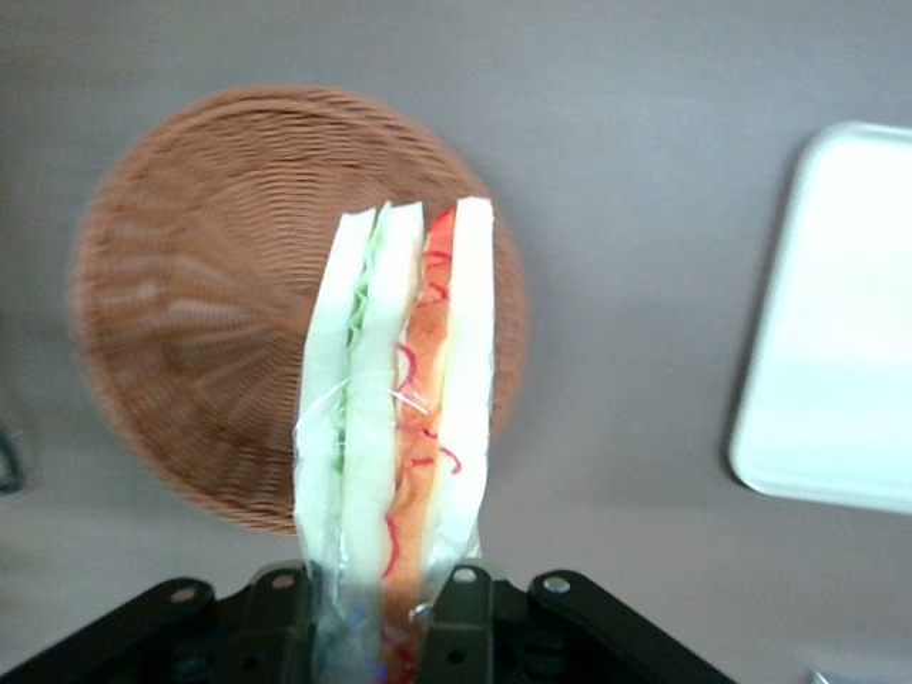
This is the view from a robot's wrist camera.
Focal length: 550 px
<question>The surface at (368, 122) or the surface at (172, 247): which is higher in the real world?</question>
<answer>The surface at (368, 122).</answer>
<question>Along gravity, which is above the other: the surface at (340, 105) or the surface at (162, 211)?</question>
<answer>The surface at (340, 105).</answer>
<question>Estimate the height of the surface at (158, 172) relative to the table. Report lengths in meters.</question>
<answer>Roughly 0.039 m.</answer>
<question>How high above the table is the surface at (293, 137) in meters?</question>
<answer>Roughly 0.032 m.</answer>
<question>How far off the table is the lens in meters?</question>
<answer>Roughly 0.400 m.</answer>
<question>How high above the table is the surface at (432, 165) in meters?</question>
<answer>Roughly 0.059 m.</answer>
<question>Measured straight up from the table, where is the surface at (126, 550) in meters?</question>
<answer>Roughly 0.000 m.</answer>
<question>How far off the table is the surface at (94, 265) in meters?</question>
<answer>Roughly 0.051 m.</answer>
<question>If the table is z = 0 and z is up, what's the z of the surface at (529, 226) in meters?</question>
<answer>Roughly 0.000 m.</answer>
